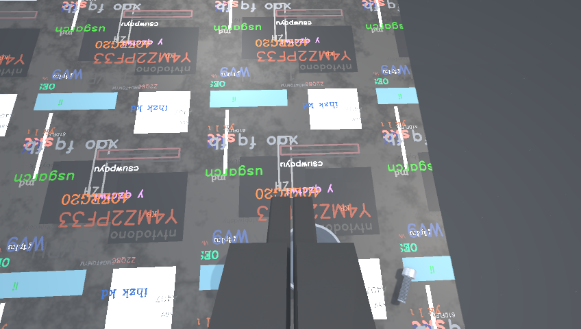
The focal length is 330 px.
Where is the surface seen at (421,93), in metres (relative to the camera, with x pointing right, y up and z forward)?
(0.661, 0.357, 1.642)

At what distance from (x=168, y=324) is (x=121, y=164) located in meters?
0.260

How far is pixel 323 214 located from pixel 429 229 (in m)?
0.168

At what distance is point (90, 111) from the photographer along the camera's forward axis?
56.9 cm

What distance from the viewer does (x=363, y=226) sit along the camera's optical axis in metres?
0.511

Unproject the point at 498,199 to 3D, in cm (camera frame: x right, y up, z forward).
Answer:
(92.7, -15.7, 145.3)

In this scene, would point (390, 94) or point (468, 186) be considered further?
point (468, 186)

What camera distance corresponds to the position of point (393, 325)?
462 mm

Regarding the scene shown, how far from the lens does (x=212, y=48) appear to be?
2.052 feet

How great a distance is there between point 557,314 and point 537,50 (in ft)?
4.366

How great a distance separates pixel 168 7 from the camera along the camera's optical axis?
659 millimetres

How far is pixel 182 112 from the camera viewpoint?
0.574m

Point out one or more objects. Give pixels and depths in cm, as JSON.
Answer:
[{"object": "bolt", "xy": [406, 283], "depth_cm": 47.0}]

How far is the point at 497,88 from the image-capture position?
166.6cm

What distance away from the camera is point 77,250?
0.486 metres

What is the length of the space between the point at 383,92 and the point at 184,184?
0.387m

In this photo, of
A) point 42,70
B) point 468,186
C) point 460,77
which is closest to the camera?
point 42,70

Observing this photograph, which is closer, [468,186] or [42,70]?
[42,70]
